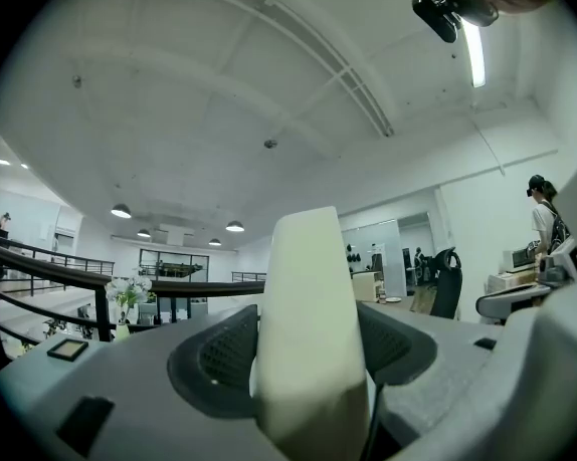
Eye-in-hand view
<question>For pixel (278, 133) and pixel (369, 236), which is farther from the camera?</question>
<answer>That's pixel (369, 236).</answer>
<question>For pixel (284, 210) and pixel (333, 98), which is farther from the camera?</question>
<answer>That's pixel (284, 210).</answer>
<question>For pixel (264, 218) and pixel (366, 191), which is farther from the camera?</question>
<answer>That's pixel (264, 218).</answer>
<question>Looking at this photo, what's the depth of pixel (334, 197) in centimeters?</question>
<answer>Depth: 304 cm.</answer>
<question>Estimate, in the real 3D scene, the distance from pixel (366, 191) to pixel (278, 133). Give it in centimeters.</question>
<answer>That's roughly 194 cm.</answer>
